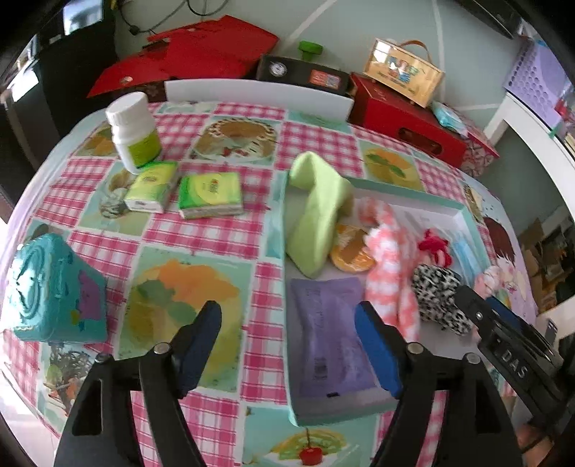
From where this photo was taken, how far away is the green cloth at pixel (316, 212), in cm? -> 19.9
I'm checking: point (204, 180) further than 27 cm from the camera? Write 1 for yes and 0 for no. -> 0
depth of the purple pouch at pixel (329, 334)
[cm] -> 15.8
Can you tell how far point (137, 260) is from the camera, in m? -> 0.180
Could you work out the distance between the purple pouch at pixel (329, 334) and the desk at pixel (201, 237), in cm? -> 14.6
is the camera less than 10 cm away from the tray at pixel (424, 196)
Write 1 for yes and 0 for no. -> 0
